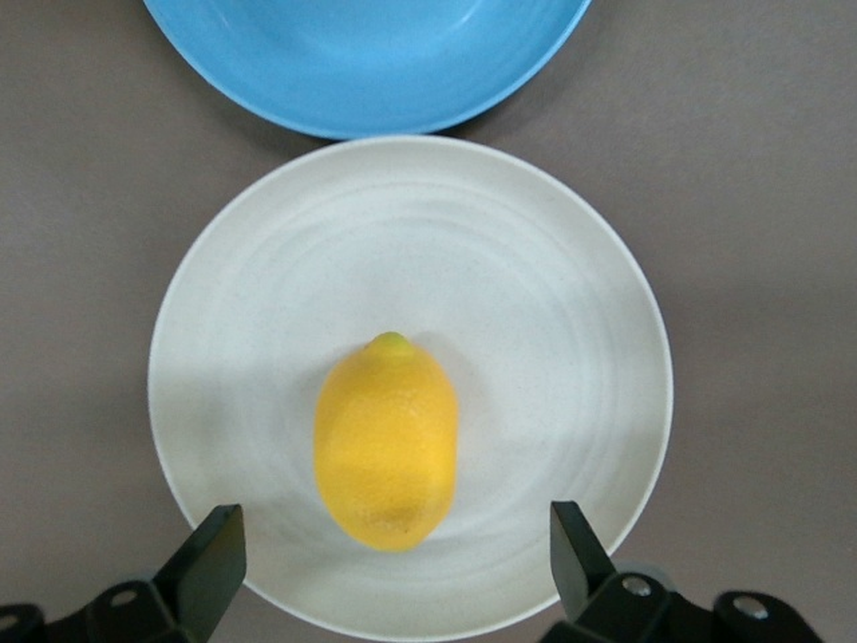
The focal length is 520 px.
width check, the lemon at <384, 438> vs 90 mm: is it wider -> No
I need the length of the lemon at <384, 438>. -> 83 mm
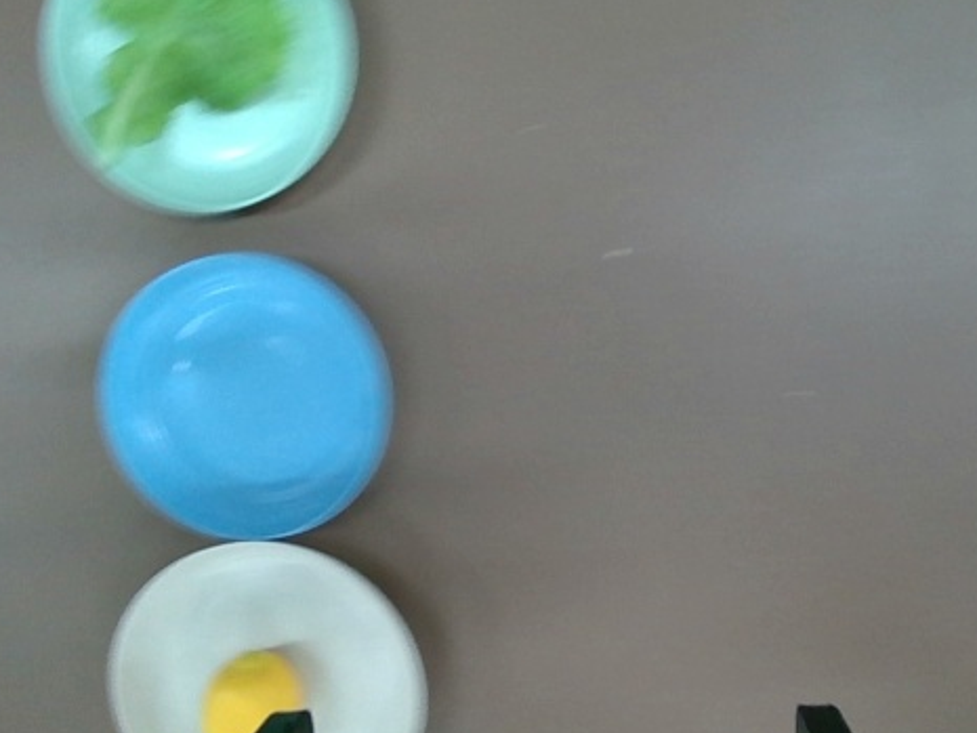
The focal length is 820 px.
width check, the blue plate at <242, 381> vs 300 mm: is it wider -> No
